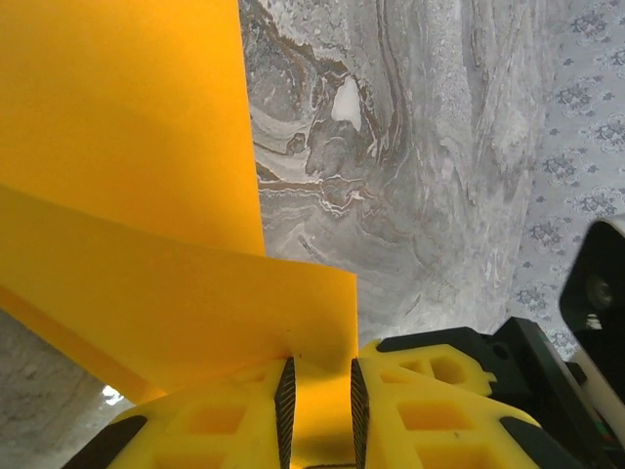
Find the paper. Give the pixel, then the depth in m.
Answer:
(146, 147), 0.078 m

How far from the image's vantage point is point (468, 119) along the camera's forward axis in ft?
0.893

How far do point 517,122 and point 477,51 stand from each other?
0.193m

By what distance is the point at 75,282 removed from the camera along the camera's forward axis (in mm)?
67

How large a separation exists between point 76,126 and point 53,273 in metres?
0.026

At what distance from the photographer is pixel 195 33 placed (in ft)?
0.269

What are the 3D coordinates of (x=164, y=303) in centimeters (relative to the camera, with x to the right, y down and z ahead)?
(-3.0, 1.3, 7.4)

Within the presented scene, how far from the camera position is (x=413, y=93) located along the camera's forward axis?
0.622 ft

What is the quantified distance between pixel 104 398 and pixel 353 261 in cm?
10.9

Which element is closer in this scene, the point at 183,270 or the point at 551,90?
the point at 183,270

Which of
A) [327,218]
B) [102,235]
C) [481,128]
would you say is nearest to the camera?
[102,235]

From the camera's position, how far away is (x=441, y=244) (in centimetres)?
27.4

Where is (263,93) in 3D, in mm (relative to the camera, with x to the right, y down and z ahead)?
(-15, -40, 108)

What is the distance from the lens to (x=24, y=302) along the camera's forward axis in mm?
66

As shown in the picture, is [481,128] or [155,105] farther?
[481,128]

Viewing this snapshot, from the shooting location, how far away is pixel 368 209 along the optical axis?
173 mm

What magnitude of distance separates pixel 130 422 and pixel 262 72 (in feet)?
0.293

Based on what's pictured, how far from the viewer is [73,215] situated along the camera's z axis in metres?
0.064
